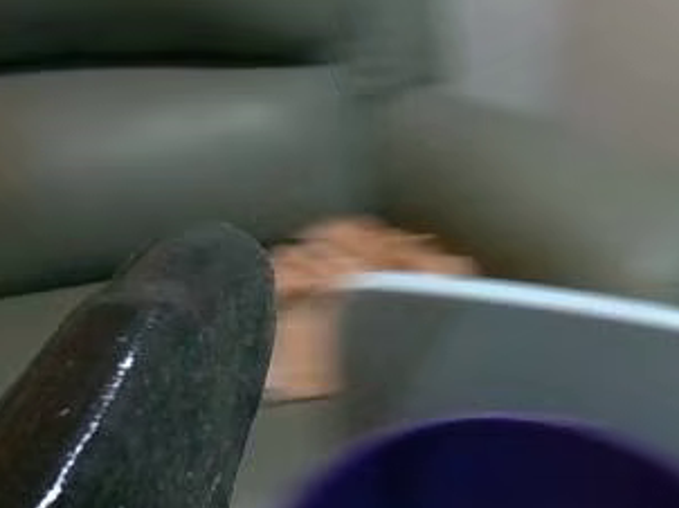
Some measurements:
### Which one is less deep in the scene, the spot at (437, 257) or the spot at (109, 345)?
spot at (109, 345)

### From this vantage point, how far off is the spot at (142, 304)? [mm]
79

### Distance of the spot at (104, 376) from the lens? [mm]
70

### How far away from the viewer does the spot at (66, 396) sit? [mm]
68

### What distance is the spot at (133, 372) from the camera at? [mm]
71

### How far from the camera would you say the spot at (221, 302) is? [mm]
86

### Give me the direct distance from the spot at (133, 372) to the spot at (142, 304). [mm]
9

